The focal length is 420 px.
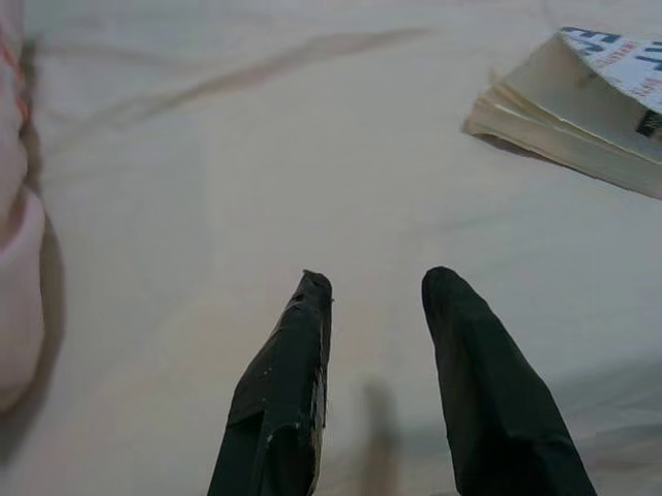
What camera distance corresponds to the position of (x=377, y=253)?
220mm

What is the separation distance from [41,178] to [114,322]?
17.9 cm

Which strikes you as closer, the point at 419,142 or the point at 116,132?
the point at 419,142

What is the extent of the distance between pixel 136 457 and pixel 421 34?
1.243 ft

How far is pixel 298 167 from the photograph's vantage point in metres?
0.277

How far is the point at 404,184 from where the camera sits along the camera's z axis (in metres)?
0.252

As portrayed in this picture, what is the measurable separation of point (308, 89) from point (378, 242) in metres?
0.180

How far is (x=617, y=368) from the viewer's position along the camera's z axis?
17.4 centimetres

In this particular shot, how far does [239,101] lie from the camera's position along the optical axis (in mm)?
348

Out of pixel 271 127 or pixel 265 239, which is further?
pixel 271 127

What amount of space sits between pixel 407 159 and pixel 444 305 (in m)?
0.192

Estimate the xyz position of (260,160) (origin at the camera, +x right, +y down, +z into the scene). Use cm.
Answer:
(-5.2, -6.3, 28.9)

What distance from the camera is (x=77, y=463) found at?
0.175 m

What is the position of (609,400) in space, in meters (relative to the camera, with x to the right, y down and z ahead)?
(0.113, 0.061, 0.174)

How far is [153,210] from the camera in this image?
272mm

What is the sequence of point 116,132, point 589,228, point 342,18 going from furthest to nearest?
point 342,18
point 116,132
point 589,228

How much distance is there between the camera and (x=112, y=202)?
28.6 centimetres

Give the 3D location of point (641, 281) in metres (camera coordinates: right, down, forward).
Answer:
(0.138, 0.013, 0.190)

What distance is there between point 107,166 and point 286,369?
307mm

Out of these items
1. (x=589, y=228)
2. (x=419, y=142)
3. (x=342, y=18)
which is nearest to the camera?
(x=589, y=228)

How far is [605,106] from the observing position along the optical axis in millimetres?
226

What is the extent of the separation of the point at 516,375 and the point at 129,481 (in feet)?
0.538

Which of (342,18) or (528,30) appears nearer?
(528,30)
